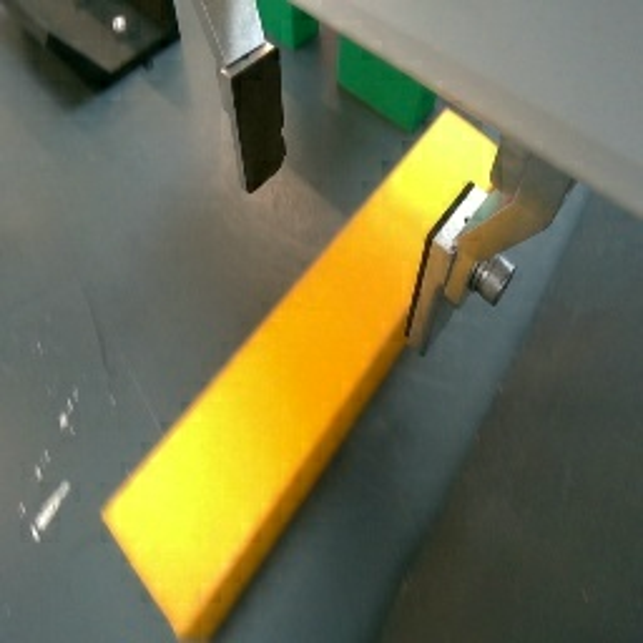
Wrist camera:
[request] Guess how far the spot at column 571, row 270 is from the lens.
[reply] Around 18.5 cm.
[request] What depth does the camera see the spot at column 69, row 614 at?
[reply] Around 13.7 cm.
[request] For this image, determine the depth of the spot at column 222, row 136.
[reply] Around 23.9 cm.
[request] How far away from the viewer does the spot at column 59, row 252 sit?
[reply] Around 20.1 cm.
[request] what's the real distance the spot at column 222, row 136 to the spot at column 69, row 614
[reply] Around 19.4 cm.
[request] Depth reading at the spot at column 423, row 167?
[reply] Around 17.9 cm.
[request] depth of the spot at column 355, row 398
[reply] Around 14.2 cm.
